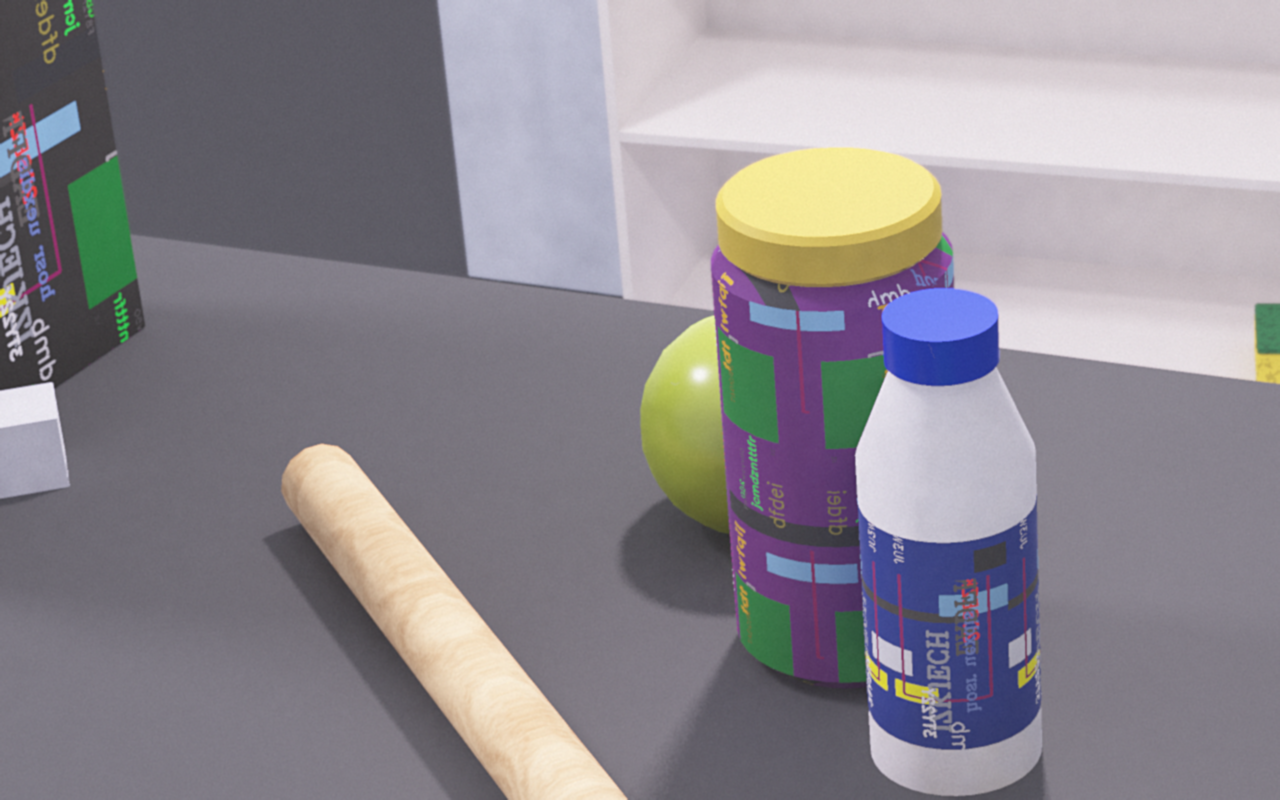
Query: I'd like to know which is nearer the camera: the surface at x=1016, y=147 or the bottle at pixel x=949, y=554.
Result: the bottle at pixel x=949, y=554
Query: which of the jar at pixel x=810, y=382 and the surface at x=1095, y=296 does the camera see from farther away
Result: the surface at x=1095, y=296
Query: does the surface at x=910, y=590 sit closer to the lens than the surface at x=1133, y=112 does
Reply YES or NO.
Result: YES
Query: Tell me how far it is between the surface at x=1133, y=112 and the jar at pixel x=810, y=382.
Result: approx. 143.7 centimeters
Query: Give me the range from the camera to the surface at x=28, y=109.
Result: approx. 110.8 centimeters
Query: what is distance of the surface at x=753, y=618 to the camera
Result: approx. 94.6 centimeters
Query: From the camera, how far is the surface at x=923, y=753?
Result: approx. 89.3 centimeters
